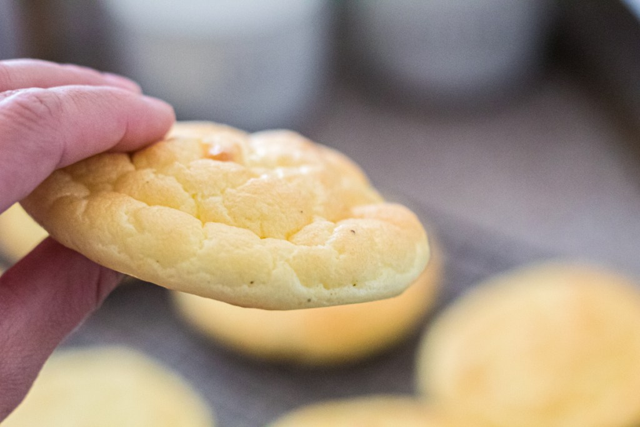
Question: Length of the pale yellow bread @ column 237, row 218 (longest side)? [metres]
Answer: 0.090

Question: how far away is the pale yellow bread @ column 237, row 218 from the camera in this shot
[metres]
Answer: 0.227

